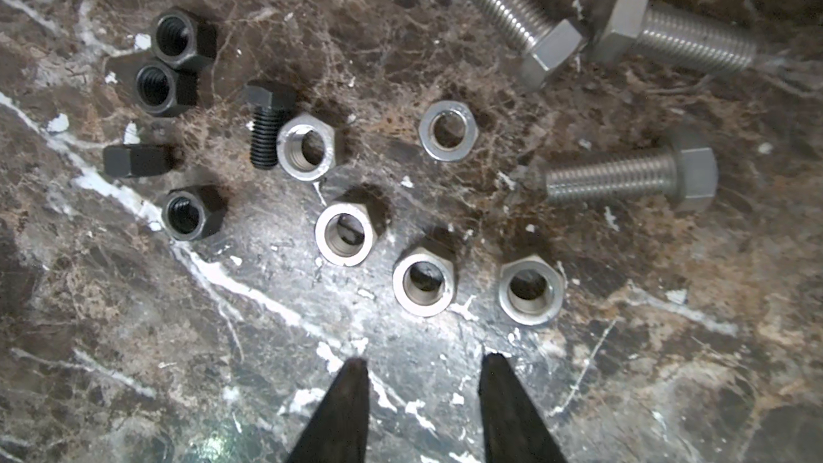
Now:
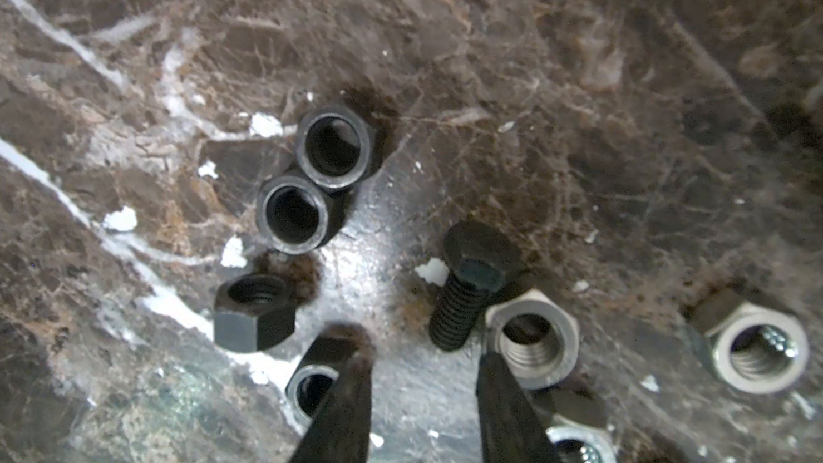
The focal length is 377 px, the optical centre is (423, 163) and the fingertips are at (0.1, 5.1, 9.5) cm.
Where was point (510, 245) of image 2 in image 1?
[300, 94]
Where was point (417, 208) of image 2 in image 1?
[241, 81]
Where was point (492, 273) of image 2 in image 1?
[264, 94]
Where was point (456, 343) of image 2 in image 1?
[269, 161]
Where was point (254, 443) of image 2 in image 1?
[155, 279]
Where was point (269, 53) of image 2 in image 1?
out of view
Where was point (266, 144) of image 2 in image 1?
[145, 54]
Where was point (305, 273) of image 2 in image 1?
[177, 141]
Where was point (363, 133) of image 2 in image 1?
[189, 25]
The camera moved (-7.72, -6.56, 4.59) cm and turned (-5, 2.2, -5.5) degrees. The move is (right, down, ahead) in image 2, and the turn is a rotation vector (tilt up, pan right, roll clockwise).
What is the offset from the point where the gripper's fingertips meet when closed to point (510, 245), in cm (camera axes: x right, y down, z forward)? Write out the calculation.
In image 1: (300, 94)
Lens distortion: small
Without the rotation = (300, 94) rotated by (5, -2.2, 5.5) degrees = (290, 46)
Parallax in x = 290 − 510 = -220 px
Pixels from centre = 290 − 423 = -133 px
Depth = (focal length × move right − pixels from centre × move ahead) / parallax = (377 × (-7.72) − (-133) × 4.59) / (-220) = (-2910.44 − (-610.47)) / (-220) = -2299.97 / (-220) = 10.5 cm
Right of the camera ≈ 2.4 cm
Down from the camera ≈ 2.1 cm
From the fingertips = (right, down, depth) − fingertips = (2.4, 2.1, 10.5) − (0.1, 5.1, 9.5) = (2.3, -3.0, 1.0) cm
Between the fingers? no
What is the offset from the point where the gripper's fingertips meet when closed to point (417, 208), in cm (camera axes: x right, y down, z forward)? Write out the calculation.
In image 1: (241, 81)
Lens distortion: small
Without the rotation = (241, 81) rotated by (5, -2.2, 5.5) degrees = (229, 25)
Parallax in x = 229 − 417 = -188 px
Pixels from centre = 229 − 423 = -194 px
Depth = (focal length × move right − pixels from centre × move ahead) / parallax = (377 × (-7.72) − (-194) × 4.59) / (-188) = (-2910.44 − (-890.46)) / (-188) = -2019.98 / (-188) = 10.7 cm
Right of the camera = (x − centre x) × depth / focal length = (417 − 423) × 10.7 / 377 = -0.2 cm
Down from the camera = (y − centre y) × depth / focal length = (208 − 163) × 10.7 / 377 = 1.3 cm
From the fingertips = (right, down, depth) − fingertips = (-0.2, 1.3, 10.7) − (0.1, 5.1, 9.5) = (-0.3, -3.8, 1.2) cm
Between the fingers? no
